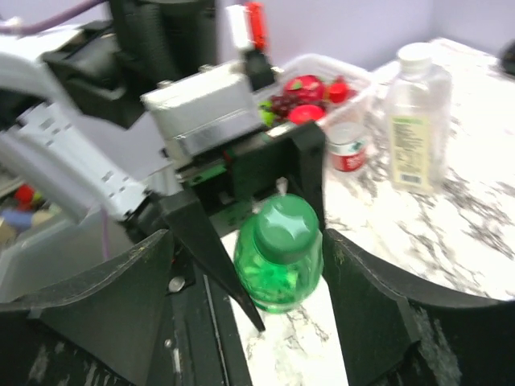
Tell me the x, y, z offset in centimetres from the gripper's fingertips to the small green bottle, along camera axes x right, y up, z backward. (1.5, -1.0, -0.2)
